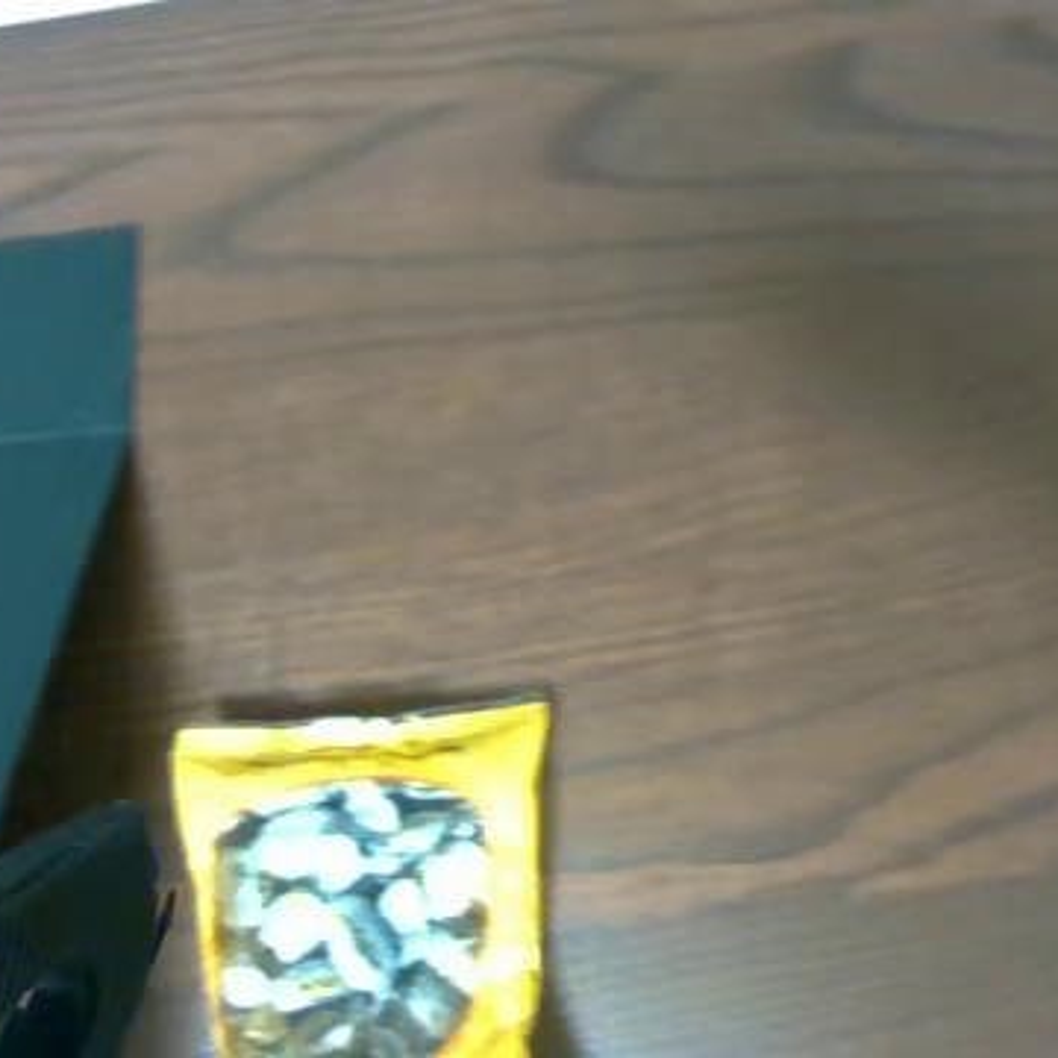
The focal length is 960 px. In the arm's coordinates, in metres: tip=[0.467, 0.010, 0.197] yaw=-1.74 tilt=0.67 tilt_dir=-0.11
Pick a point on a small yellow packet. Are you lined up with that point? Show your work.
Small yellow packet: pixel (357, 818)
Where the gripper would land if lowered vertically: (641, 796)
Gap right in the picture ≈ -0.080 m
Gap up in the picture ≈ -0.006 m
Picture right, in the arm's axes = (cos(yaw), sin(yaw)) = (cos(-1.74), sin(-1.74)) = (-0.168, -0.986)
Picture up, in the arm's axes = (-sin(yaw), cos(yaw)) = (0.986, -0.168)
Move = gap right × picture right + gap up × picture up = -0.080 × (-0.168, -0.986) + (-0.006) × (0.986, -0.168) = (0.008, 0.080) m
New position = tip + move = (0.467, 0.010) + (0.008, 0.080) = (0.475, 0.090) m
Length of the move = √(0.008² + 0.080²) = 0.080 m
Lined up (within 0.02 m)? 0.080 ≥ 0.02, so no
